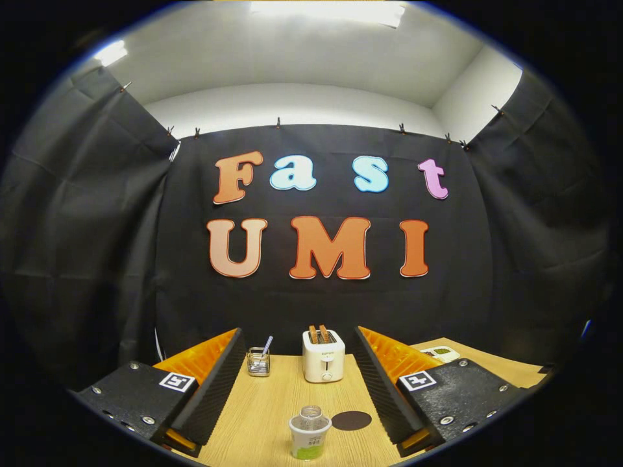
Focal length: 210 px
Between the spot at pixel (340,367) and the spot at pixel (448,174), the one more in the foreground is the spot at pixel (340,367).
Straight-line distance, the spot at pixel (448,174) to the spot at pixel (262,321): 138.4 cm.
Taking depth into account, the spot at pixel (413,323) and the spot at pixel (340,367) are 49.4 cm apart.
